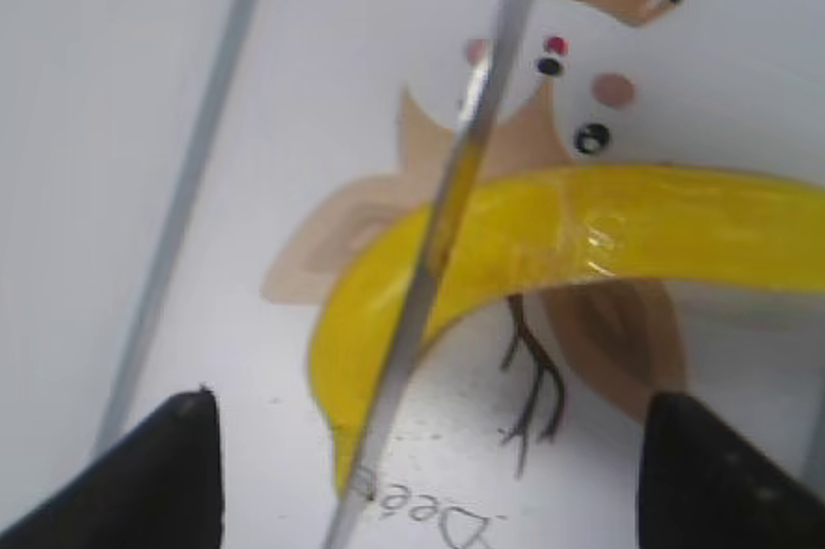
[request] Would the gripper have to move left or right to meet the banana at (650, 239)? Answer in a sentence.
[reply] Pretty sure it's right.
[request] How far must the fingertips go to be at the blade at (446, 213)? Tell me briefly.
[reply] 5.9 in from the fingertips.
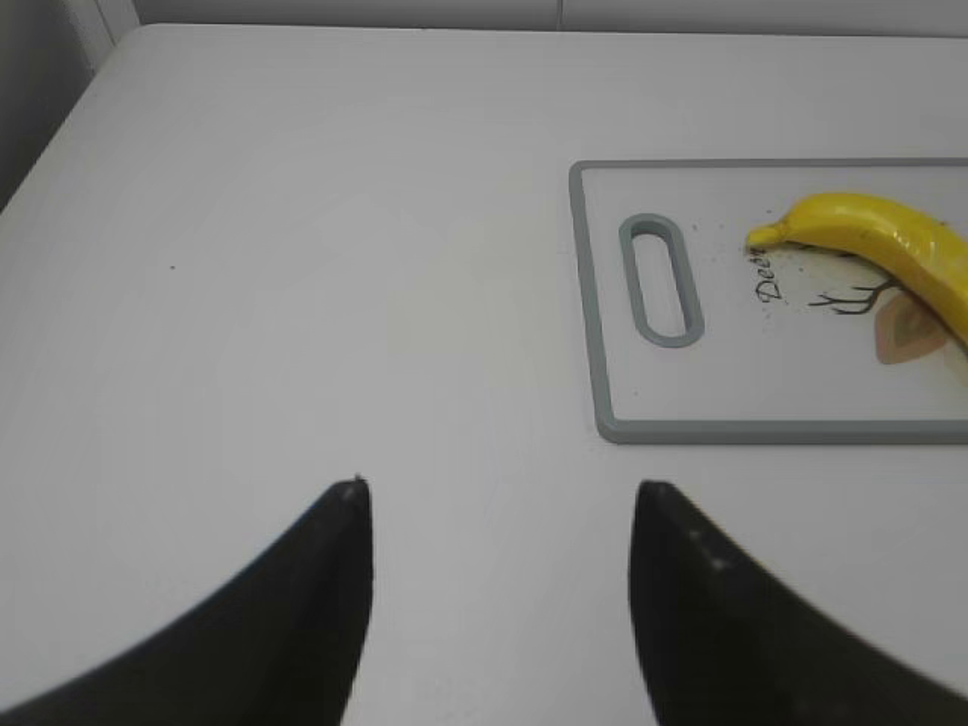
[request] Would the gripper have to move left or right to meet the board at (605, 363)? Answer in a sentence.
[reply] Pretty sure it's right.
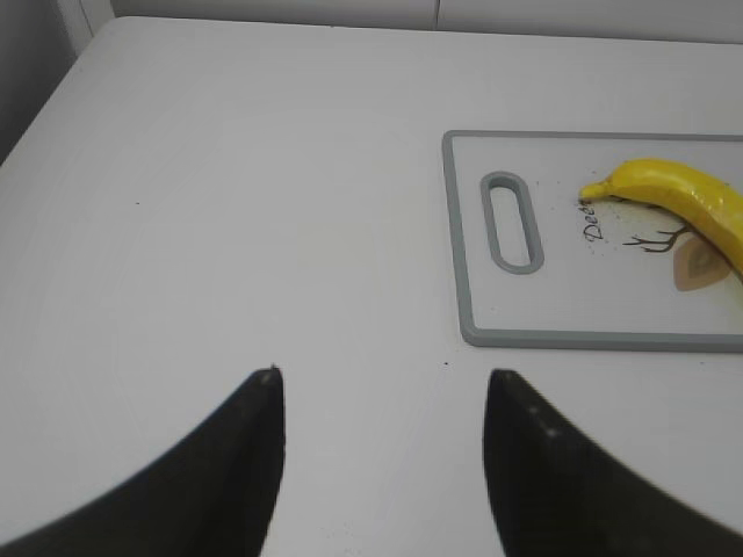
[request] Would the gripper have to move left or right to meet the board at (459, 267)? Answer in a sentence.
[reply] Pretty sure it's right.
